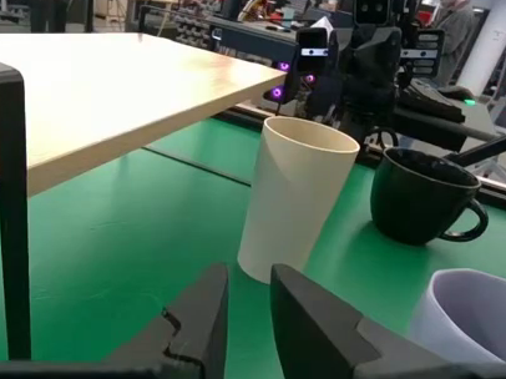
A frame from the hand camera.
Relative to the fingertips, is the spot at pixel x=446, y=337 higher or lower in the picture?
lower

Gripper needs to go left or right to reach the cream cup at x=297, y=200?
right

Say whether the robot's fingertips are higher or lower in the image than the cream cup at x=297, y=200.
lower

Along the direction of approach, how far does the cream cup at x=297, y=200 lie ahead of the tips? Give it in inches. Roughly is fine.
8 in

